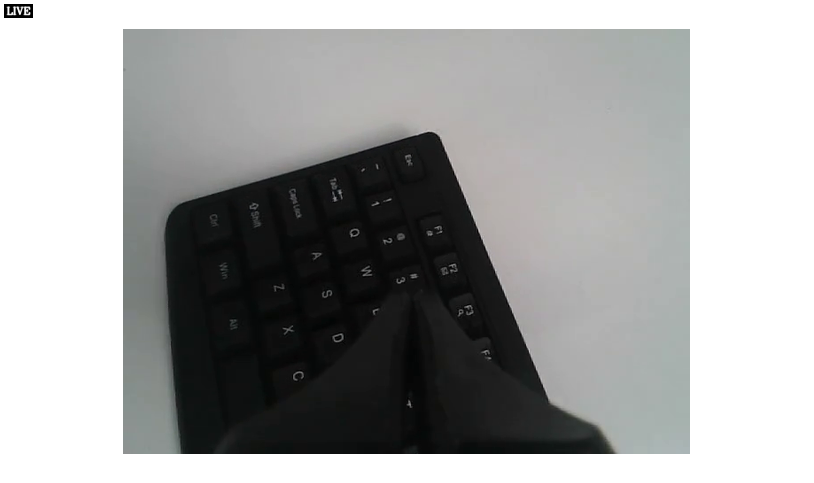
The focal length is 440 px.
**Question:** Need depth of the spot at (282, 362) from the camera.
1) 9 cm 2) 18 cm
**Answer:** 2)

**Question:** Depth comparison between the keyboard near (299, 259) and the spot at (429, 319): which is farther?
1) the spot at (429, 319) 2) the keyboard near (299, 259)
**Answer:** 2)

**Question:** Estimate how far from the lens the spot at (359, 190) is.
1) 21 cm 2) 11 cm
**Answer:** 1)

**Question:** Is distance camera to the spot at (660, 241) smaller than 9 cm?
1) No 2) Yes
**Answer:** 1)

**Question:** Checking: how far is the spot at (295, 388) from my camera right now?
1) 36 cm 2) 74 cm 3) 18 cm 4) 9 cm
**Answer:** 3)

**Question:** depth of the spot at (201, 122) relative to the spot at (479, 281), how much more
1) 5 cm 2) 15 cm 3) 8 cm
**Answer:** 1)

